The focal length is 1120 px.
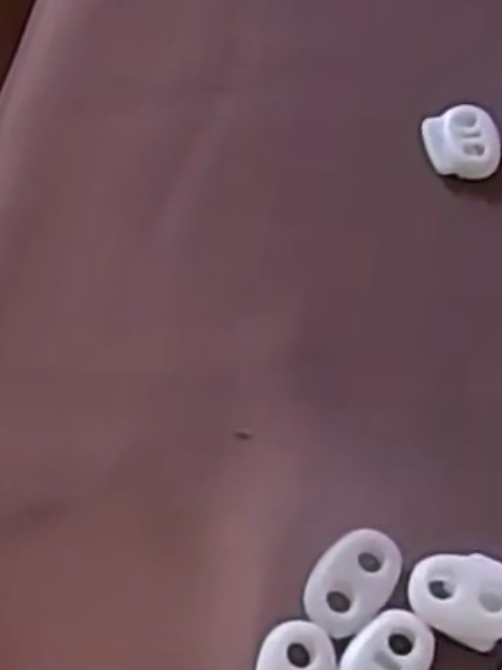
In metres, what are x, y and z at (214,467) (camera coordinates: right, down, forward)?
(-0.008, 0.028, 0.248)

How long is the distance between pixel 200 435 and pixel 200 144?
8.7 cm

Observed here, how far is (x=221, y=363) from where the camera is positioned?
26.0 cm

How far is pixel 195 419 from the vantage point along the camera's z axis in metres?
0.254

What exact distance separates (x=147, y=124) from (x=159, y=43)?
0.108 feet

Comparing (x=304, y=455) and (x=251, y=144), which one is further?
(x=251, y=144)

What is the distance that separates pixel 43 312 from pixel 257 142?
75 millimetres

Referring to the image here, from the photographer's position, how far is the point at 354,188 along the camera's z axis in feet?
0.945

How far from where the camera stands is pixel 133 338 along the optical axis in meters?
0.263

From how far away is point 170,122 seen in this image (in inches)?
12.00

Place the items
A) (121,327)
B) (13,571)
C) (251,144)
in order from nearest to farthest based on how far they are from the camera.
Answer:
1. (13,571)
2. (121,327)
3. (251,144)

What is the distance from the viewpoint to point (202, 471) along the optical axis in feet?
0.814

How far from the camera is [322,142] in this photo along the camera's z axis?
0.972ft

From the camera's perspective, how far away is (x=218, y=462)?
24.9cm

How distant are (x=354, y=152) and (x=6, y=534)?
0.421 ft

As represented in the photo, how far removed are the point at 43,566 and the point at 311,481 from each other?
0.192ft

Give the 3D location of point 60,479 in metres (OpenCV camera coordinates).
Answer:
(-0.040, 0.030, 0.246)

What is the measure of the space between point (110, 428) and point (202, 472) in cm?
2.3

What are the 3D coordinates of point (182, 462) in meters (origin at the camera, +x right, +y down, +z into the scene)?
(-0.014, 0.027, 0.249)

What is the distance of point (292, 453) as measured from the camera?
0.251 meters

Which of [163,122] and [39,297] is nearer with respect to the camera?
[39,297]

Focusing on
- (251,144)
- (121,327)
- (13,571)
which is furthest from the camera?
(251,144)

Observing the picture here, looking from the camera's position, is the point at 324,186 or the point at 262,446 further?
the point at 324,186
